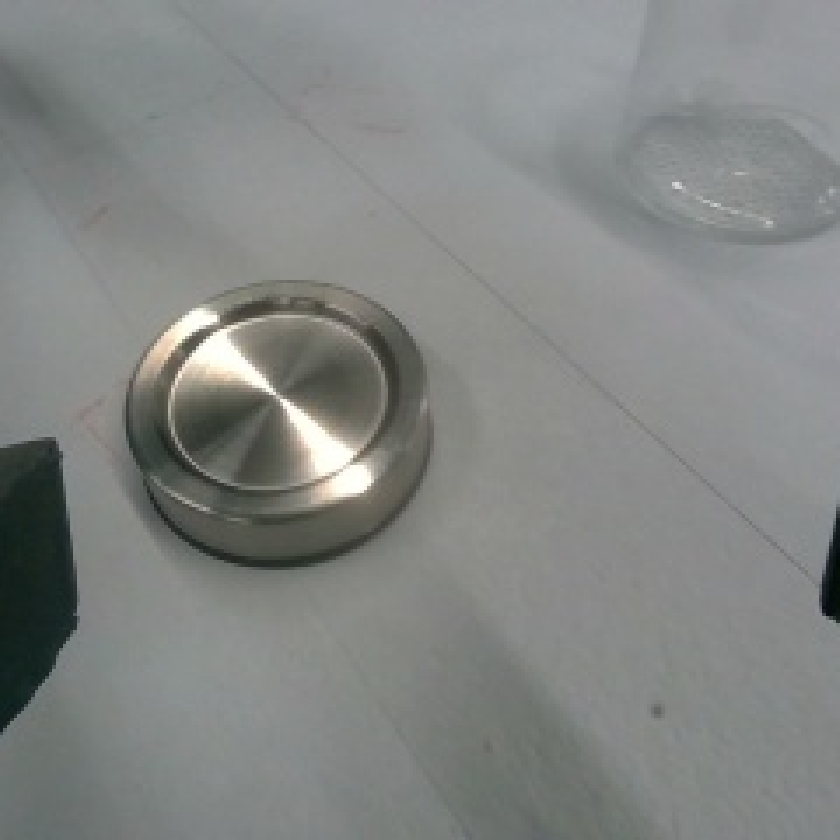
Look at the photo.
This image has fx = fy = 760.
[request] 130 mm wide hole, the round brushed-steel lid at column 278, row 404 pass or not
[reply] yes
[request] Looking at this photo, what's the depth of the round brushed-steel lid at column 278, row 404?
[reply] approx. 178 mm
